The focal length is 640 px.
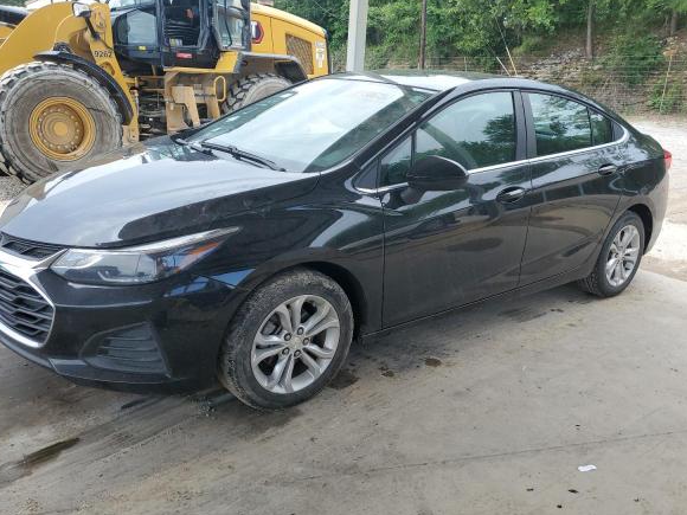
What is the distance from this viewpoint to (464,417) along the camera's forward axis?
309cm

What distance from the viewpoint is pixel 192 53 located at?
8659 mm

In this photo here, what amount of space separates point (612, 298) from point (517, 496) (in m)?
2.62

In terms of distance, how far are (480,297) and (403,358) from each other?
0.58 m

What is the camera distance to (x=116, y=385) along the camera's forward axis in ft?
8.70

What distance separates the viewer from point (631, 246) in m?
4.71

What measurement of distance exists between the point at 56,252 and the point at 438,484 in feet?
5.97

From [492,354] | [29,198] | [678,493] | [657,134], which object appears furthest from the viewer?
[657,134]

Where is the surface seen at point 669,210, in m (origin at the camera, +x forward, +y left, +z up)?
(7.23, -3.73, 0.54)

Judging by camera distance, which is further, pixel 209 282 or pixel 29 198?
pixel 29 198

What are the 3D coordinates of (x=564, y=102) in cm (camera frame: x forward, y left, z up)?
(420, -147, 103)

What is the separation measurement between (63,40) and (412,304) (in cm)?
645

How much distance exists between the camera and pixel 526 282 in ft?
13.0

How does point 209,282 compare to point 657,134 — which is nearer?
point 209,282

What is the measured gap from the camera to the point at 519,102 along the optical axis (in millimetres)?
3872

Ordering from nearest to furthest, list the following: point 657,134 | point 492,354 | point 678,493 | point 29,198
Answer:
point 678,493
point 29,198
point 492,354
point 657,134

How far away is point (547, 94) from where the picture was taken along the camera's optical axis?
410 centimetres

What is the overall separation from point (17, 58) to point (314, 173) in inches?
239

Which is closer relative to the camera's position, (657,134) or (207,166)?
(207,166)

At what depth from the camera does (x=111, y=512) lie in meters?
2.38

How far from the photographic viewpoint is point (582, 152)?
416cm

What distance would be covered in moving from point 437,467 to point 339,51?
40.5 meters

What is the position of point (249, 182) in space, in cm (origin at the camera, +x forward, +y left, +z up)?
(294, 43, 34)
